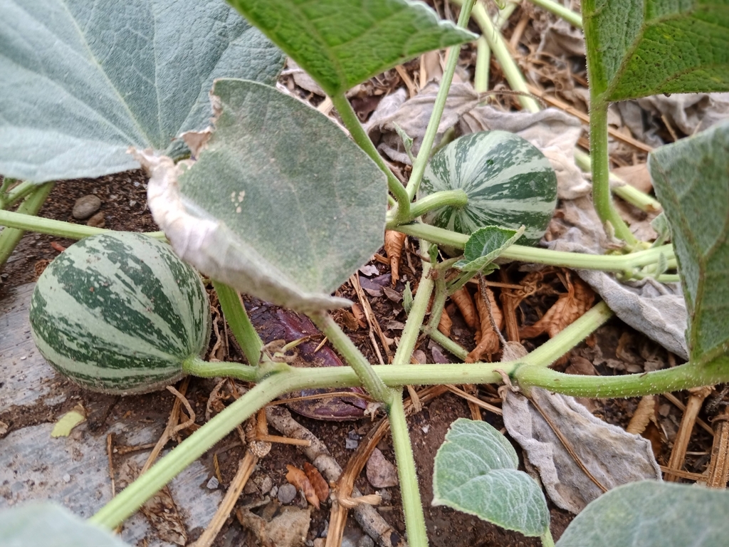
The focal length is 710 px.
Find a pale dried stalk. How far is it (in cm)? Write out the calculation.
Pixel: (685, 430)
Opposite edges: (668, 481), (700, 387)
Apparent size = sqrt((700 - 668)^2 + (481 - 387)^2) = 99 px
Real size ≈ 5.3 cm
Depth = focal length * real size / apparent size = 710 * 5.3 / 99 = 38.0 cm
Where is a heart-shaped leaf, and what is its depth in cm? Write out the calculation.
Pixel: (271, 200)
Opposite edges: (140, 154), (369, 256)
Apparent size = sqrt((369 - 140)^2 + (256 - 154)^2) = 251 px
Real size ≈ 9.1 cm
Depth = focal length * real size / apparent size = 710 * 9.1 / 251 = 25.7 cm
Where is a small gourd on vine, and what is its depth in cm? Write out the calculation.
Pixel: (493, 184)
Opposite edges: (425, 172), (556, 198)
Apparent size = sqrt((556 - 425)^2 + (198 - 172)^2) = 134 px
Real size ≈ 7.3 cm
Depth = focal length * real size / apparent size = 710 * 7.3 / 134 = 38.7 cm
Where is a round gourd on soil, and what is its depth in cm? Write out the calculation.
Pixel: (120, 313)
Opposite edges: (31, 305), (209, 323)
Apparent size = sqrt((209 - 31)^2 + (323 - 305)^2) = 179 px
Real size ≈ 7.7 cm
Depth = focal length * real size / apparent size = 710 * 7.7 / 179 = 30.5 cm
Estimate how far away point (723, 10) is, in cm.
27.2
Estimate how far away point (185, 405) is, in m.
0.337
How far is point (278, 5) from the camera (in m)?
0.232
